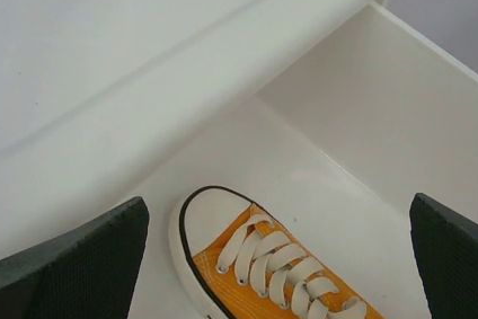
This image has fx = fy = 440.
What's the distance from the claw tips to the orange sneaker located at x=247, y=274? -> 18.1 cm, roughly.
